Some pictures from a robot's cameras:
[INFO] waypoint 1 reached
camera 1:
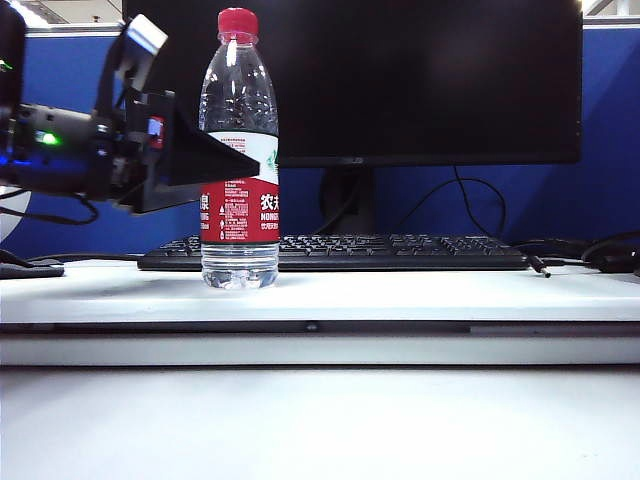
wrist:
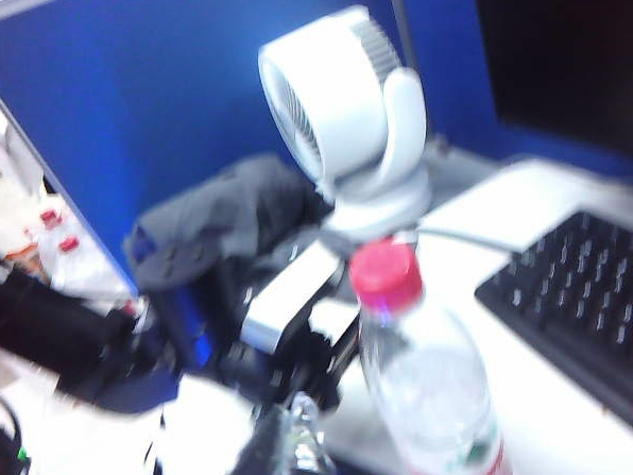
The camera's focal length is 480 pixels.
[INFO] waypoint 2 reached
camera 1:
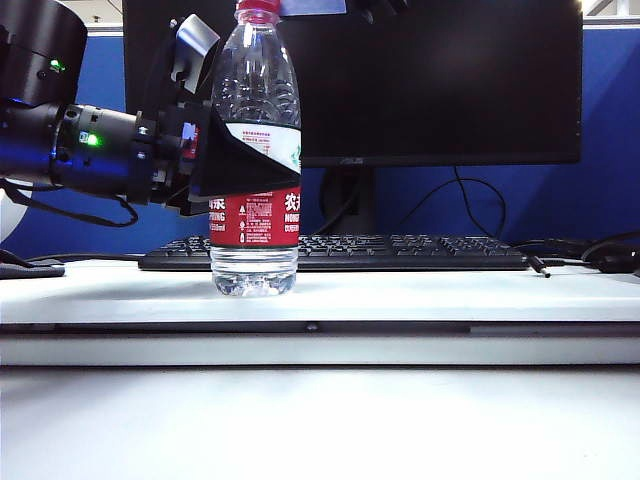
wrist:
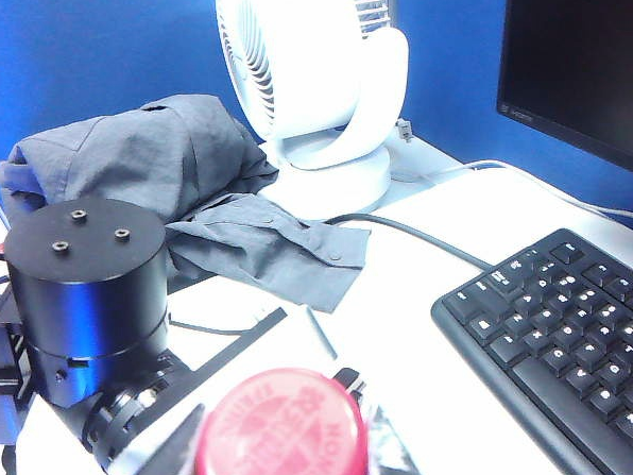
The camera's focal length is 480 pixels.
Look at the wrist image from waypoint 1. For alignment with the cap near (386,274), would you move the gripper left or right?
My answer: right.
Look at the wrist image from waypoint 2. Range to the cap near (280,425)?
The cap near (280,425) sits about 0.083 m away.
